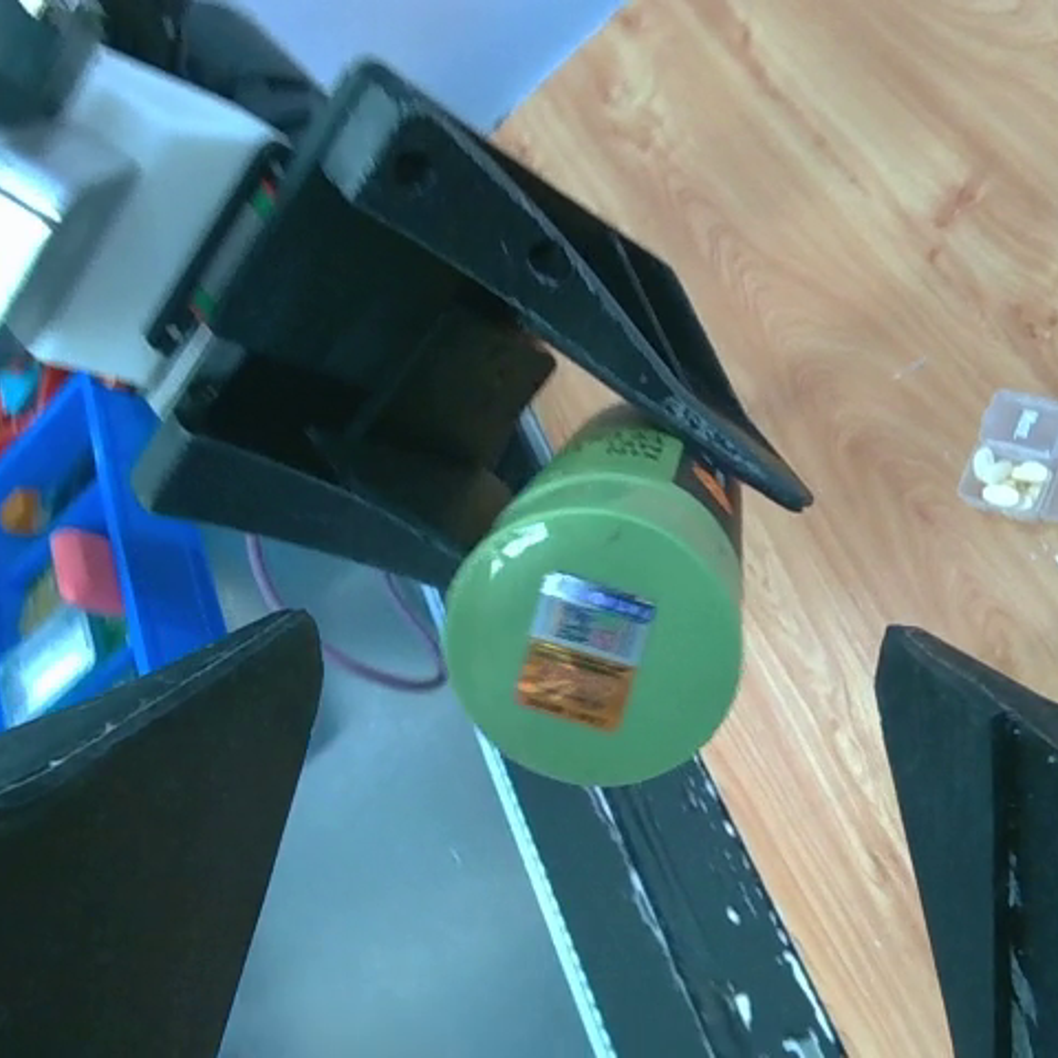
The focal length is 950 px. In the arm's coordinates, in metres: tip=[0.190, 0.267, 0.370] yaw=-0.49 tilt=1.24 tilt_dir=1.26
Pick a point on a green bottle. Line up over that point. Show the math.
Green bottle: at (591, 596)
Going straight down, the gripper lands at: (604, 641)
Gap right in the image ≈ -0.001 m
Gap up in the image ≈ 0.008 m
Image right, in the arm's axes = (cos(yaw), sin(yaw)) = (cos(-0.49), sin(-0.49)) = (0.882, -0.471)
Image up, in the arm's axes = (-sin(yaw), cos(yaw)) = (0.471, 0.882)
Move = gap right * image right + gap up * image up = -0.001 * (0.882, -0.471) + 0.008 * (0.471, 0.882) = (0.003, 0.008) m
Target = tip + move = (0.190, 0.267) + (0.003, 0.008) = (0.193, 0.275) m
Length of the move = sqrt(0.003^2 + 0.008^2) = 0.009 m
Lined up before the move (within 0.02 m)? 0.009 < 0.02, so yes
